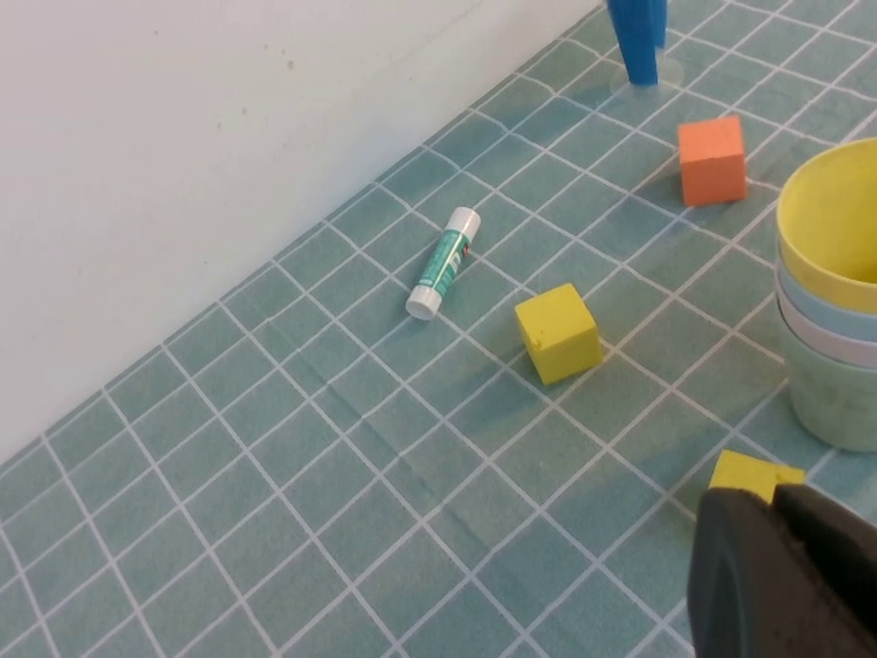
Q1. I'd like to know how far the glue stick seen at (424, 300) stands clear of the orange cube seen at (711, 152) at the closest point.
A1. 13 centimeters

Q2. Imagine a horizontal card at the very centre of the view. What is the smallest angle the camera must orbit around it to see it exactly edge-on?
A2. 47°

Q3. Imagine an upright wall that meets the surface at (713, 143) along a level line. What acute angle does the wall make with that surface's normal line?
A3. 3°

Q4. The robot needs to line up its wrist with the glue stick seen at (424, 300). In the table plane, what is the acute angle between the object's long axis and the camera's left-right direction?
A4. 65°

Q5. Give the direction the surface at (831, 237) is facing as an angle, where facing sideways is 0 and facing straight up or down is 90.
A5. 11°

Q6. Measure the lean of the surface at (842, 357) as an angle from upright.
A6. 0°

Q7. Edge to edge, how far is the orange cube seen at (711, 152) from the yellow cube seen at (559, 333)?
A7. 11 centimeters

